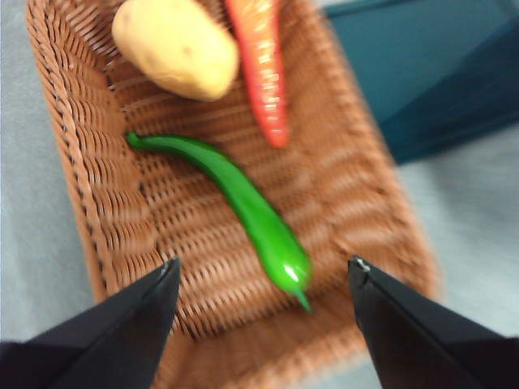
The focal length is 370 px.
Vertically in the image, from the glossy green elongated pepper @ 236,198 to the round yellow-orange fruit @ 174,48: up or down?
Up.

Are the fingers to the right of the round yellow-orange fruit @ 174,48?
Yes.

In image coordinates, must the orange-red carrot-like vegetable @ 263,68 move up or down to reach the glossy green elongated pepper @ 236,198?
Down.

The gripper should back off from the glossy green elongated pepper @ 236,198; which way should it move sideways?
Right.

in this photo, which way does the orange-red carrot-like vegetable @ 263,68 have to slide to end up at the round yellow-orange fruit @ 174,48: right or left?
Left.

